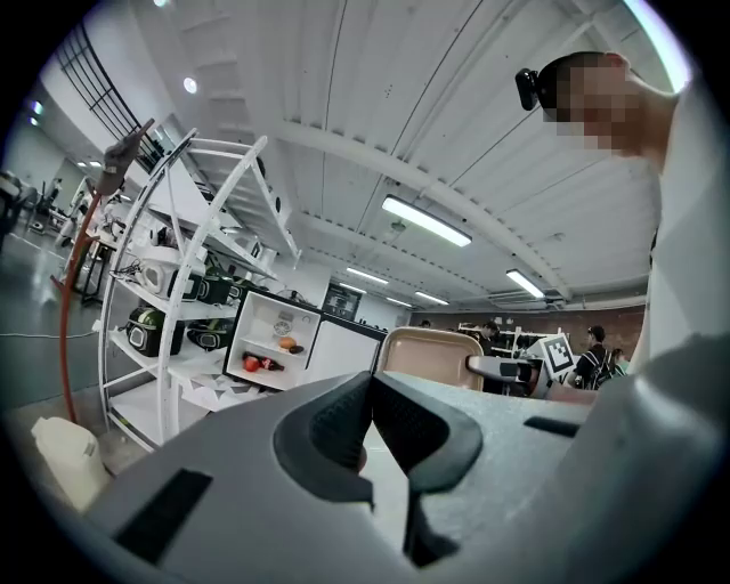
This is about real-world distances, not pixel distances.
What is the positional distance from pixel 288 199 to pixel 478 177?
2618 millimetres

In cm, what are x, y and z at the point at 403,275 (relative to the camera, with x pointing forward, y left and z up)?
(458.6, -95.4, 35.4)

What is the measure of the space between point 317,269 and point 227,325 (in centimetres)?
387.2

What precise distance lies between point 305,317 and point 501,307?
15.412 ft

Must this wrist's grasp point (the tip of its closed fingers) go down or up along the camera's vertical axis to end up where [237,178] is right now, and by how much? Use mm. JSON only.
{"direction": "up", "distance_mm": 599}

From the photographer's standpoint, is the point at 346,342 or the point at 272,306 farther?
the point at 272,306

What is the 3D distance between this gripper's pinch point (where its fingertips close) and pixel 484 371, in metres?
0.200

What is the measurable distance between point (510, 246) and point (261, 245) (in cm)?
356.3

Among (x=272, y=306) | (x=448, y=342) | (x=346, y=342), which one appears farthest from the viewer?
(x=272, y=306)

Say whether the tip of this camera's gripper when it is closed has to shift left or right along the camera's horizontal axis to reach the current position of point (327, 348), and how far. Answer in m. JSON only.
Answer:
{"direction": "left", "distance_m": 0.175}

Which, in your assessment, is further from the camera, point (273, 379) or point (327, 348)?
point (273, 379)

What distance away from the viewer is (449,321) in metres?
4.753

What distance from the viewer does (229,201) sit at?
1.185m

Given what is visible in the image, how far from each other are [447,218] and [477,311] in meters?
3.274

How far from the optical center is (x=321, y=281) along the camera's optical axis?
4929 millimetres

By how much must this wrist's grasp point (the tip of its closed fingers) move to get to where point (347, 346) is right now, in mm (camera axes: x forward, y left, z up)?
(521, 86, -166)

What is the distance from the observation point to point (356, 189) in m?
2.189

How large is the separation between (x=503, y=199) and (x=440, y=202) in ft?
2.382

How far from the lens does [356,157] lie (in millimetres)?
1456

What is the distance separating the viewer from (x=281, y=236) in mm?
1699

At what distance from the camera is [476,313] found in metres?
4.313

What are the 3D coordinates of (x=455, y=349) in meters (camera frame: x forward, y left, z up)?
(0.251, -0.141, -0.099)

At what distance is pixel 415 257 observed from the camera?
3636mm

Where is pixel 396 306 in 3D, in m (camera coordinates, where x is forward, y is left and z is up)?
(5.021, -0.841, -0.526)

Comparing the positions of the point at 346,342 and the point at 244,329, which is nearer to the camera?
the point at 346,342

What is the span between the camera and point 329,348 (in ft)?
2.247

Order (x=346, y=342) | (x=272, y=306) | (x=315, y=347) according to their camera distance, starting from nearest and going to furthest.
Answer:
(x=346, y=342) → (x=315, y=347) → (x=272, y=306)
